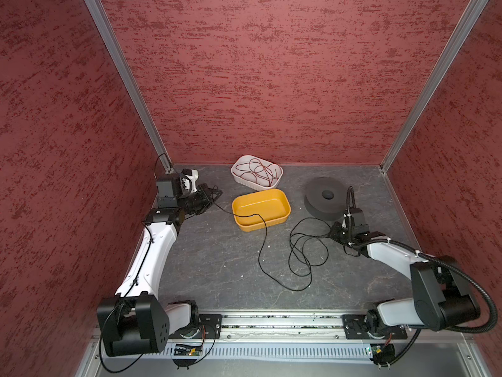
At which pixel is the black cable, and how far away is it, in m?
(284, 287), 0.837 m
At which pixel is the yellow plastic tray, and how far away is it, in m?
(273, 206), 1.068 m
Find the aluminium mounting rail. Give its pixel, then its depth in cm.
(244, 325), 77.2 cm
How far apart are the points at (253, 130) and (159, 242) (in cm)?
72.3
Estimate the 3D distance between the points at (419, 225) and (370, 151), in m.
0.43
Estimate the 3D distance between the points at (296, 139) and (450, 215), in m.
0.69
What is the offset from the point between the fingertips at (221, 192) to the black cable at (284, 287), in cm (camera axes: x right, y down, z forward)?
22.6, 35.2, 3.6
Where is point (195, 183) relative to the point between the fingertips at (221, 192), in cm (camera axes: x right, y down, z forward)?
-6.6, -3.2, -7.5
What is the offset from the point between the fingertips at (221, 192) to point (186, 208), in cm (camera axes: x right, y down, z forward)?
-7.3, 4.5, -13.7
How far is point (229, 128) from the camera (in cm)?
108.6
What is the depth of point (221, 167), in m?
1.24
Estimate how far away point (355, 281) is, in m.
0.86
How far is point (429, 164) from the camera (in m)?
0.94
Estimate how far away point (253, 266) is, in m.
0.89
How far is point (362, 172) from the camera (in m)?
1.21
